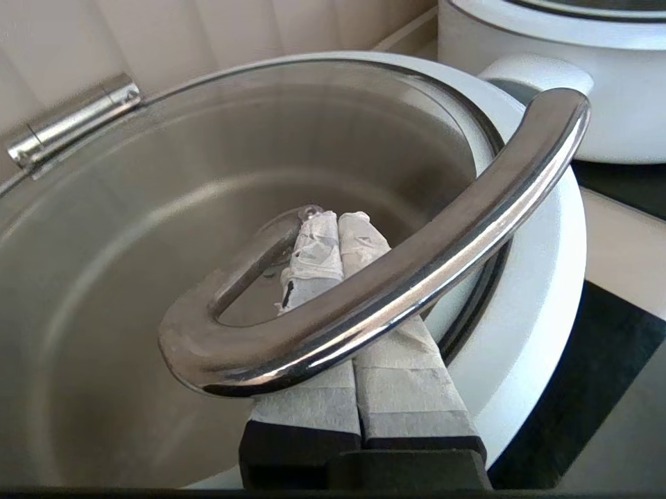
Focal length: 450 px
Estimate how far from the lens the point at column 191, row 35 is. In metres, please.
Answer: 0.40 m
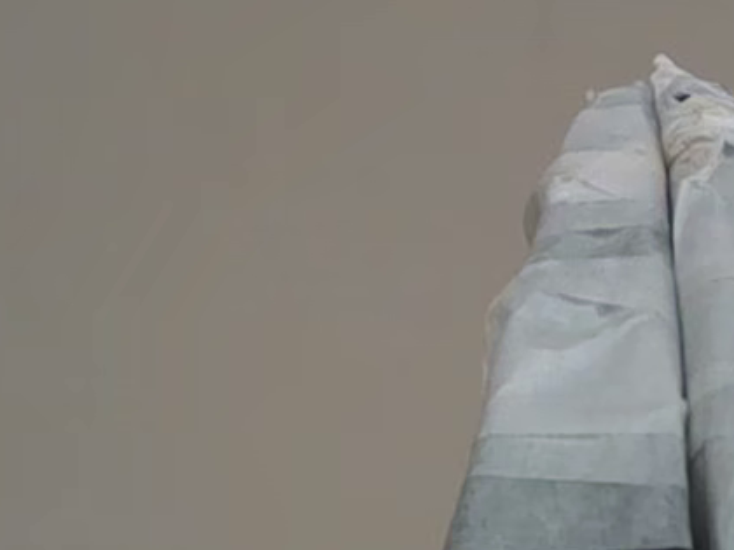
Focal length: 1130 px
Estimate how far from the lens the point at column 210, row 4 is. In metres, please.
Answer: 0.32 m
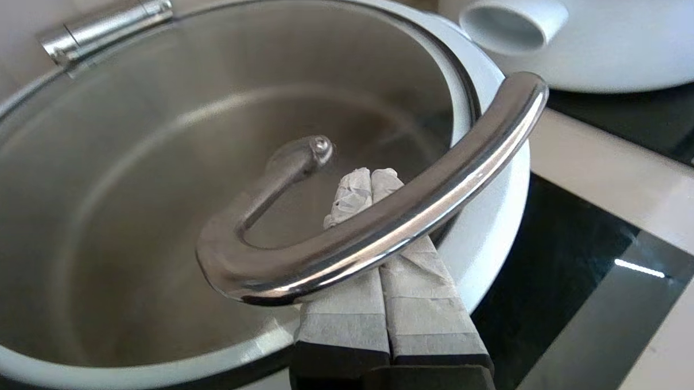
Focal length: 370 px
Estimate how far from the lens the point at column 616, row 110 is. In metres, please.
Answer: 0.35 m
